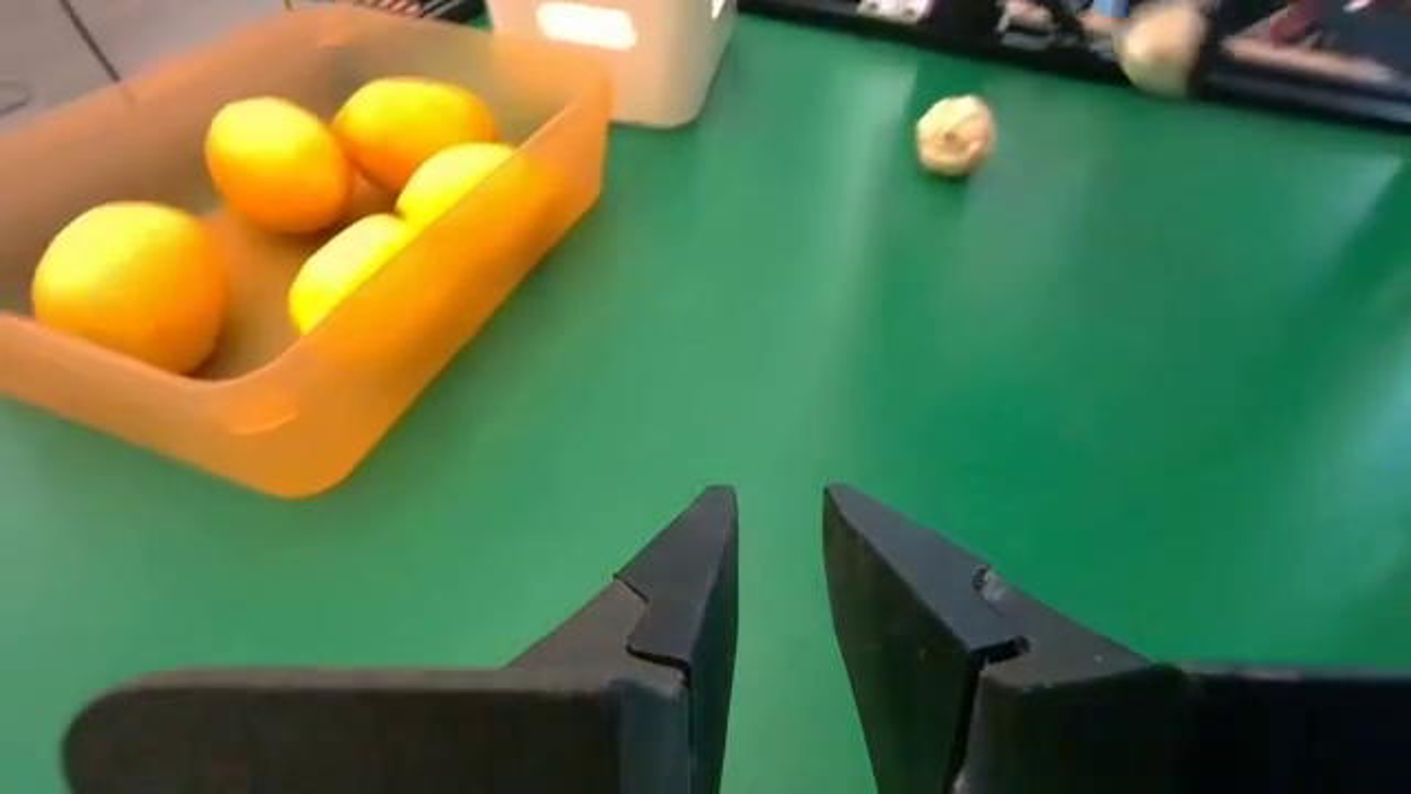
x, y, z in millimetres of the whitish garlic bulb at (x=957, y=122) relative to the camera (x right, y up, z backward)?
(142, 163, -410)
